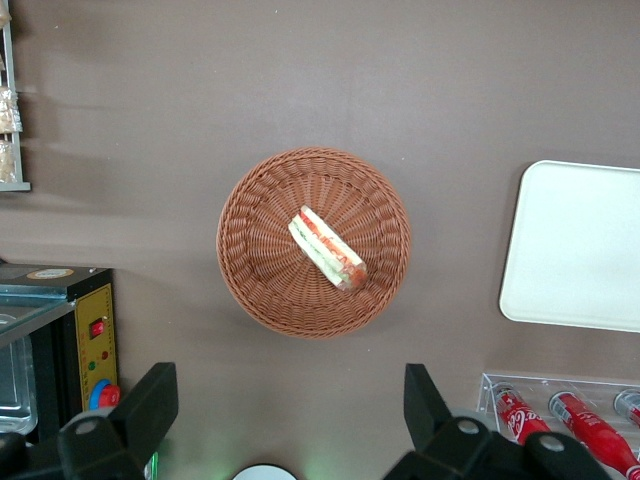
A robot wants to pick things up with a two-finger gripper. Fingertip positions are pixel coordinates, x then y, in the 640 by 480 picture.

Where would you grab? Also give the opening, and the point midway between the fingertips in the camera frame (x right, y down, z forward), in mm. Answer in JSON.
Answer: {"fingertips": [[317, 278], [358, 242]], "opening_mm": 77, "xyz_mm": [21, 21, 543]}

